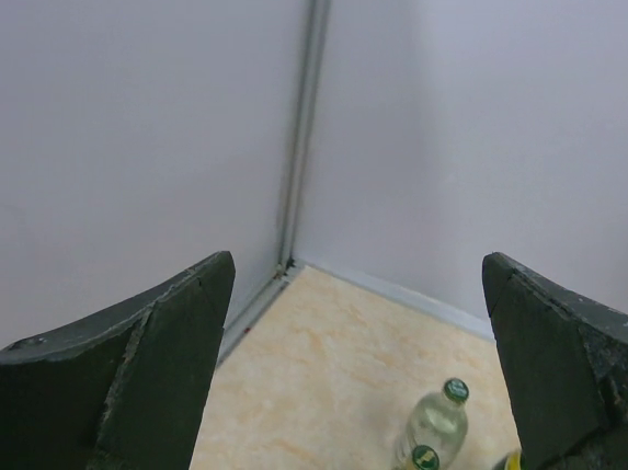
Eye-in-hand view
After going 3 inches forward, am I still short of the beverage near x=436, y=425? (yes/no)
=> No
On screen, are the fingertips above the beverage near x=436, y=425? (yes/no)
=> Yes
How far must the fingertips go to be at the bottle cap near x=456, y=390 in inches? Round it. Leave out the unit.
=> 14
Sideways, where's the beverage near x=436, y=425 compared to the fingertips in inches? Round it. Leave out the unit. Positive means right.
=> +3
